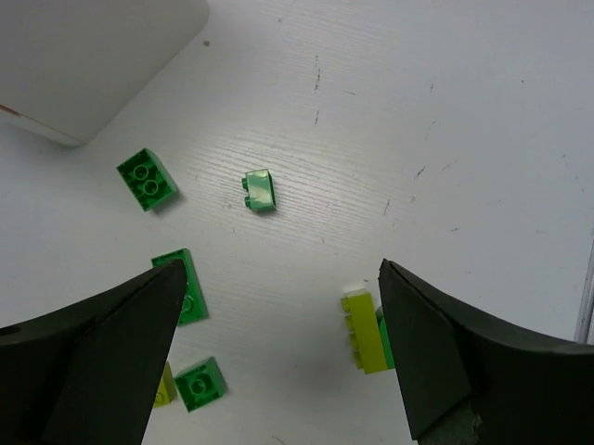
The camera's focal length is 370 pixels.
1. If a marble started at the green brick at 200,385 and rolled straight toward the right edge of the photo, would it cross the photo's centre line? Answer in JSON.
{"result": "yes"}
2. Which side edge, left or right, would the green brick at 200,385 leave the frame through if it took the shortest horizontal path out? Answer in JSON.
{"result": "left"}
